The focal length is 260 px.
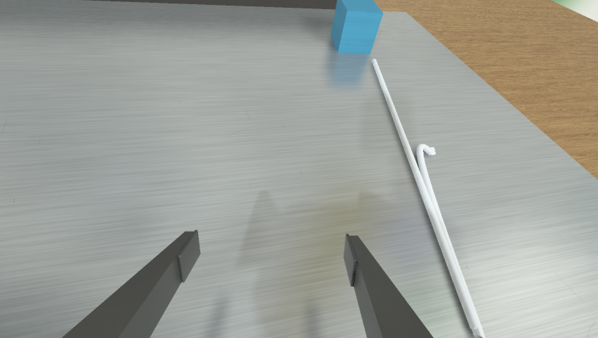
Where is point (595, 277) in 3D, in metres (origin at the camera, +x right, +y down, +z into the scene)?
(0.203, 0.074, 0.175)

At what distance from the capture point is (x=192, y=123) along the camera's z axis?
0.23 metres

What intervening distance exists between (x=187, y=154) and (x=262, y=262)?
108mm

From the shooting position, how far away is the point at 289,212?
0.18m

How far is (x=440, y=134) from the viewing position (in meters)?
0.26

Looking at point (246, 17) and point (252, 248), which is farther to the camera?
point (246, 17)

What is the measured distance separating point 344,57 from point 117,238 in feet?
1.03

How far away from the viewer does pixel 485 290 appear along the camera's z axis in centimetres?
16.2

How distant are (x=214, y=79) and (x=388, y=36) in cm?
27.9

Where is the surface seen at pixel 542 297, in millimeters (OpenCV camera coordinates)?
(155, 82, 163)

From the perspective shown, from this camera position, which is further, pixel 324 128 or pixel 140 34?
pixel 140 34

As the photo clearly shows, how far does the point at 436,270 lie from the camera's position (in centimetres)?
16.7

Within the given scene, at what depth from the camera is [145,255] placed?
6.06 inches

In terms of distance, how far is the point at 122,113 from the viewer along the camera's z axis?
0.751 feet

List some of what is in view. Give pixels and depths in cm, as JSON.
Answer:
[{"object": "block", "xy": [355, 25], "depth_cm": 32.0}]

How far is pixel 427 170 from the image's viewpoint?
0.22 metres

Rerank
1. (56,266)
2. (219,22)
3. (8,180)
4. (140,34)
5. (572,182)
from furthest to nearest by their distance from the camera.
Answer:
(219,22) > (140,34) > (572,182) > (8,180) > (56,266)

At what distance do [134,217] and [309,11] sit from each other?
413 millimetres
